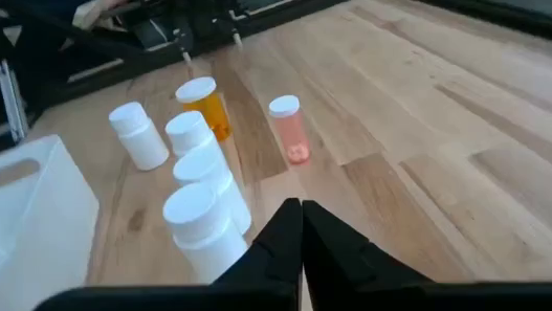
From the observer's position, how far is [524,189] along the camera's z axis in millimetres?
236

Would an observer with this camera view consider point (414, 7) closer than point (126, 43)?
Yes

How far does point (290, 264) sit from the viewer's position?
0.214ft

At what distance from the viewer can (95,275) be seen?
282mm

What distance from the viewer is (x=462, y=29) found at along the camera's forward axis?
44.7 centimetres

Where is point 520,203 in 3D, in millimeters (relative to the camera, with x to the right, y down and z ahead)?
(164, 32, 228)

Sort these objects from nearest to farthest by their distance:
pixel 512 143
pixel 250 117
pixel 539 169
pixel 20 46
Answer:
pixel 539 169
pixel 512 143
pixel 250 117
pixel 20 46

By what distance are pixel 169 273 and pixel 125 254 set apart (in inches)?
2.22

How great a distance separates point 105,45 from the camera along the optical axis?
64.8 cm

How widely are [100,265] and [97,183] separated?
0.134 m

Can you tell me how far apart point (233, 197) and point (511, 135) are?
0.231 m

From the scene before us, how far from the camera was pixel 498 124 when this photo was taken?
0.961 feet

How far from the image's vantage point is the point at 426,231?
23.1 centimetres

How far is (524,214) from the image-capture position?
0.221m

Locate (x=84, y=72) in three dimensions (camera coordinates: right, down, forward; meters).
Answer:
(-0.420, -0.181, 0.734)

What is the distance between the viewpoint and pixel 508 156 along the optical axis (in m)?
0.263

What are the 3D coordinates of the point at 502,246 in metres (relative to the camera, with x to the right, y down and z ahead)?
(0.139, 0.056, 0.209)

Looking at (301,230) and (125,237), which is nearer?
(301,230)

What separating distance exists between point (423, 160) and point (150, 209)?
25.5cm

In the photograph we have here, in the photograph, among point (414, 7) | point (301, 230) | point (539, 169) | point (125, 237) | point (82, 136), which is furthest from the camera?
point (414, 7)

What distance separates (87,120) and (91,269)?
1.147 ft

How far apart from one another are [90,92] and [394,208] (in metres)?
0.654

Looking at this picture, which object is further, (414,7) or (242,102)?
(414,7)
